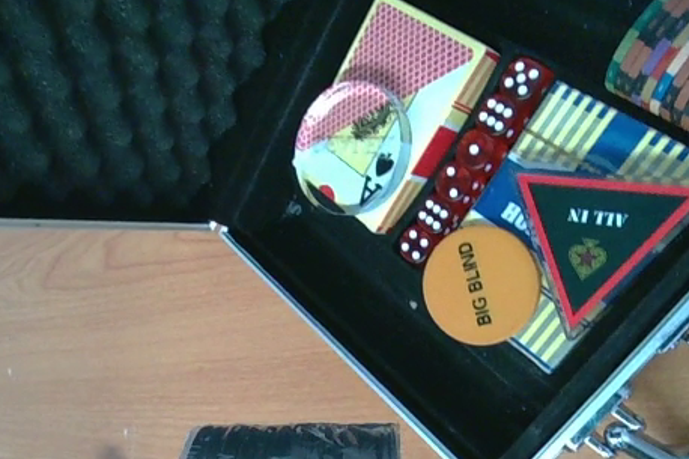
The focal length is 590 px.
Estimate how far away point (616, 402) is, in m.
0.21
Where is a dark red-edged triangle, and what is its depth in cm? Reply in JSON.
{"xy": [608, 235], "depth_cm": 20.2}
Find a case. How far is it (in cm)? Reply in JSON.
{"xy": [388, 348], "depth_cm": 28.7}
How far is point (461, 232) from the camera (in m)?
0.24
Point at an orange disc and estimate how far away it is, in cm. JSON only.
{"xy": [480, 286], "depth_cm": 23.8}
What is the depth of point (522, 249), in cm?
22.7
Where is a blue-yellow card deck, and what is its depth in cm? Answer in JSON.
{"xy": [623, 137], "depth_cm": 20.5}
